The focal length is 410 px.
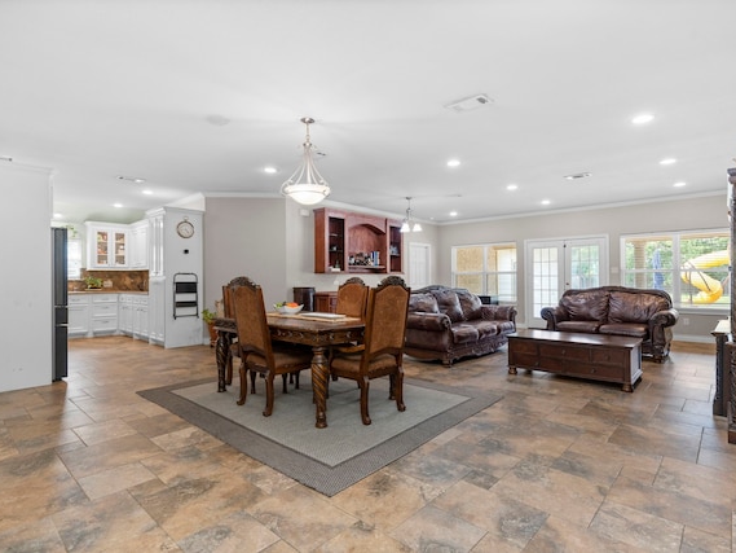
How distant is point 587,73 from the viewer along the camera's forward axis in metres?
2.78

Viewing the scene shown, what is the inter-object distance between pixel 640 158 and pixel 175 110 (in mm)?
5063

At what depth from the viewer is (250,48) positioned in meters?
2.48

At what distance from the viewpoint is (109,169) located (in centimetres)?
526

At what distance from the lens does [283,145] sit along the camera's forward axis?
4.34 meters

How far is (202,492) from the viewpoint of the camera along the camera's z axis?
7.20ft

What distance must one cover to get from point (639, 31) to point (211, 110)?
121 inches

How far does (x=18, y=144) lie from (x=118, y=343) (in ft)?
13.4

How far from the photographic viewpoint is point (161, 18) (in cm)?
221

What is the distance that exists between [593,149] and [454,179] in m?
1.87

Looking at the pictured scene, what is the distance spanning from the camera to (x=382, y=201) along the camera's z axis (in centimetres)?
747

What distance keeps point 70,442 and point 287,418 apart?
1.50 metres

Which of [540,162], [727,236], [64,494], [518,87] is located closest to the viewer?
[64,494]

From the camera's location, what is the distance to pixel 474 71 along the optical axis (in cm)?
277

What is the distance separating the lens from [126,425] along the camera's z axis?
3.21 metres

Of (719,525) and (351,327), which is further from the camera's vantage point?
(351,327)

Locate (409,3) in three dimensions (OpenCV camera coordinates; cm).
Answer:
(21, -140, 207)

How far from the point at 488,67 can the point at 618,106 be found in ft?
4.62

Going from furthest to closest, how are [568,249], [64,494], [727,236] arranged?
[568,249] → [727,236] → [64,494]

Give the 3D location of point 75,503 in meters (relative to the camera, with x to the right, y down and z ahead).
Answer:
(-1.51, 1.17, 2.12)

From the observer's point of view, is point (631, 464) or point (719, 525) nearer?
point (719, 525)

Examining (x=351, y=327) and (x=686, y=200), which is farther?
(x=686, y=200)

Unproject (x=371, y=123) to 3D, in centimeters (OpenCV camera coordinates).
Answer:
(4, -140, 371)
